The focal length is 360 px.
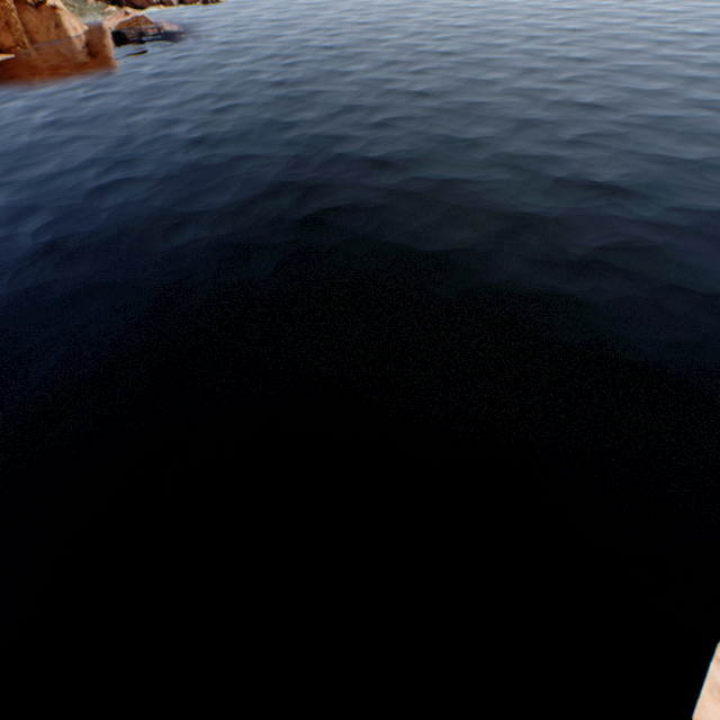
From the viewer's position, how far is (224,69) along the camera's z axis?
5478 centimetres

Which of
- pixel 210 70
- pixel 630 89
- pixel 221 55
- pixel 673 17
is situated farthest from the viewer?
pixel 673 17

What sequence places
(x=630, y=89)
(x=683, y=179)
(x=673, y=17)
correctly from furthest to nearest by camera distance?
(x=673, y=17) > (x=630, y=89) > (x=683, y=179)

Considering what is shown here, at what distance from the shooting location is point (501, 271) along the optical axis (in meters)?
23.4

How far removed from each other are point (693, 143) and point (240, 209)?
1699 inches

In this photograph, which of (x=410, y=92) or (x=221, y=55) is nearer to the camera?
(x=410, y=92)

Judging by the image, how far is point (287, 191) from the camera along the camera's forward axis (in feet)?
101

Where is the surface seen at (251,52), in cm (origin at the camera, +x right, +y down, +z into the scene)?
(-1832, -5192, 6075)

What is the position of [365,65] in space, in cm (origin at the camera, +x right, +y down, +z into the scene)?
(76, -4418, 5406)

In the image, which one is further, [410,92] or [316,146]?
[410,92]

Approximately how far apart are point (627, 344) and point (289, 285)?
64.4ft

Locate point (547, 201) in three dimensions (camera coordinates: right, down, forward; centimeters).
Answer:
(1493, -1260, 2869)

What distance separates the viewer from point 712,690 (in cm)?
1086

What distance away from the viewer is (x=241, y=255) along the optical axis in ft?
82.6

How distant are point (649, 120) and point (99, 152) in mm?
57541

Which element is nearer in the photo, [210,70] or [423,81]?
[423,81]

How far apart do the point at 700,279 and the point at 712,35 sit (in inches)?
2858

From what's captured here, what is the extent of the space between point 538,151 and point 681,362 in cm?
2558

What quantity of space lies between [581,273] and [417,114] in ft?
98.1

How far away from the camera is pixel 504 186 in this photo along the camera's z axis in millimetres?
30406

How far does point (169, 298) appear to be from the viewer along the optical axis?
22.6 metres

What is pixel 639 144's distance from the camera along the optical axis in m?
34.8

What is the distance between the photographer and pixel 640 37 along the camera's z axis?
60.5 meters
